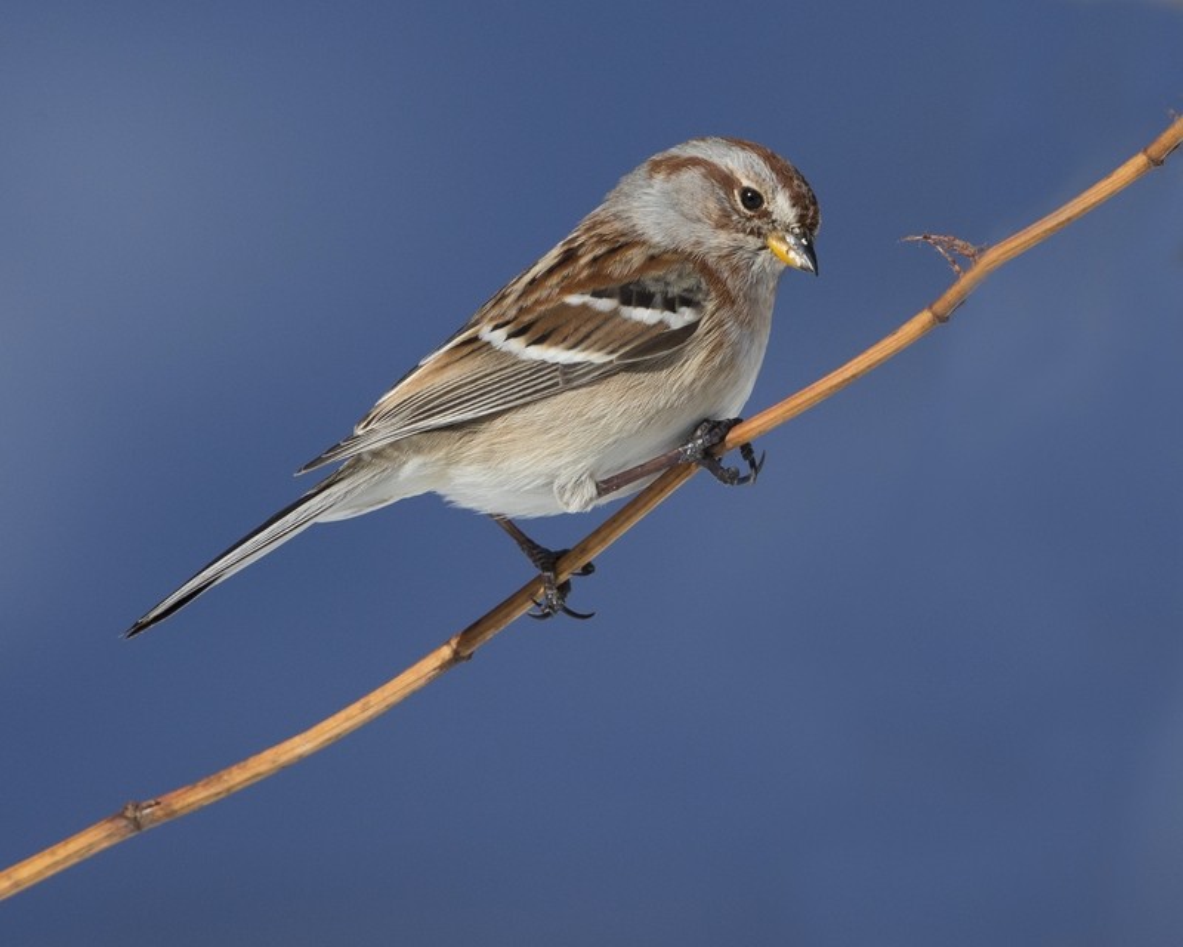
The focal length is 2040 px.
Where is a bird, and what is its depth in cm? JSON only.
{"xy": [580, 361], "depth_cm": 35.7}
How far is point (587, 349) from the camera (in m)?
0.358
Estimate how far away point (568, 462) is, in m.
0.346
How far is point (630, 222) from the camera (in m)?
0.381
